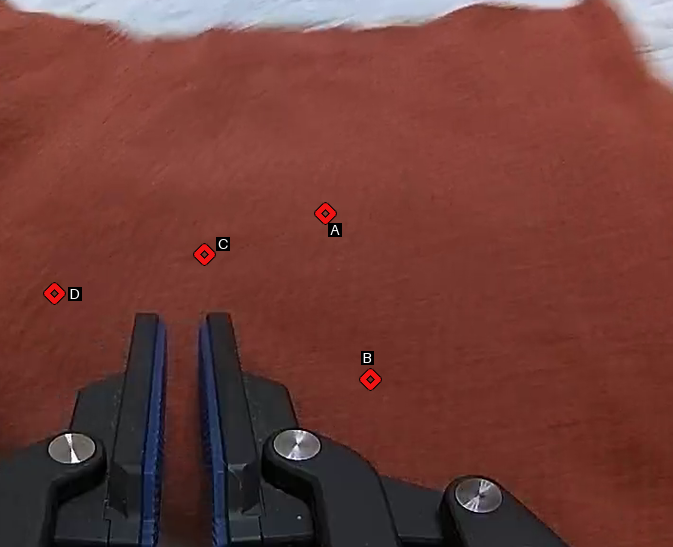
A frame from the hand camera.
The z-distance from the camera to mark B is 11 centimeters.
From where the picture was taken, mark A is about 13 centimeters away.
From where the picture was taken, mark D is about 13 centimeters away.
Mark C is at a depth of 13 centimeters.
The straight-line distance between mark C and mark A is 3 centimeters.
